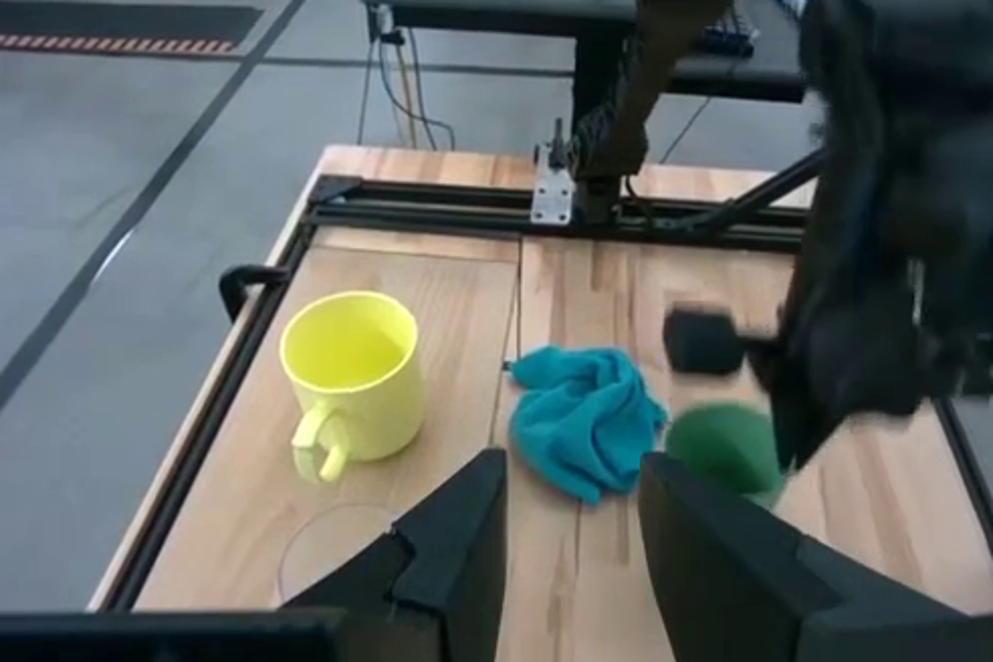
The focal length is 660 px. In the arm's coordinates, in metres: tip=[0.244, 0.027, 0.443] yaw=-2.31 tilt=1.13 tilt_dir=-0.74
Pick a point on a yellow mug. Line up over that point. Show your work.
Yellow mug: at (352, 360)
Spot straight below the gripper: below the picture
Error right in the picture: about -0.126 m
Error up in the picture: about 0.261 m
Picture right, in the arm's axes = (cos(yaw), sin(yaw)) = (cos(-2.31), sin(-2.31)) = (-0.674, -0.739)
Picture up, in the arm's axes = (-sin(yaw), cos(yaw)) = (0.739, -0.674)
Move = error right * picture right + error up * picture up = -0.126 * (-0.674, -0.739) + 0.261 * (0.739, -0.674) = (0.278, -0.083) m
Goal = tip + move = (0.244, 0.027) + (0.278, -0.083) = (0.522, -0.056) m
Length of the move = sqrt(0.278^2 + (-0.083)^2) = 0.290 m
Lined up to begin with (within 0.02 m)? 0.290 >= 0.02, so no
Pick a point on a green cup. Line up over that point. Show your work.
Green cup: at (719, 440)
Spot straight below the gripper: below the picture
Error right in the picture: about 0.133 m
Error up in the picture: about 0.225 m
Picture right, in the arm's axes = (cos(yaw), sin(yaw)) = (cos(-2.31), sin(-2.31)) = (-0.674, -0.739)
Picture up, in the arm's axes = (-sin(yaw), cos(yaw)) = (0.739, -0.674)
Move = error right * picture right + error up * picture up = 0.133 * (-0.674, -0.739) + 0.225 * (0.739, -0.674) = (0.077, -0.250) m
Goal = tip + move = (0.244, 0.027) + (0.077, -0.250) = (0.321, -0.223) m
Length of the move = sqrt(0.077^2 + (-0.250)^2) = 0.262 m
Lined up to begin with (within 0.02 m)? 0.262 >= 0.02, so no
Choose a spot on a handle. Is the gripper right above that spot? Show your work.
Handle: at (315, 418)
Spot straight below the gripper: below the picture
Error right in the picture: about -0.130 m
Error up in the picture: about 0.187 m
Picture right, in the arm's axes = (cos(yaw), sin(yaw)) = (cos(-2.31), sin(-2.31)) = (-0.674, -0.739)
Picture up, in the arm's axes = (-sin(yaw), cos(yaw)) = (0.739, -0.674)
Move = error right * picture right + error up * picture up = -0.130 * (-0.674, -0.739) + 0.187 * (0.739, -0.674) = (0.226, -0.030) m
Goal = tip + move = (0.244, 0.027) + (0.226, -0.030) = (0.470, -0.003) m
Length of the move = sqrt(0.226^2 + (-0.030)^2) = 0.228 m
Lined up (within 0.02 m)? 0.228 >= 0.02, so no
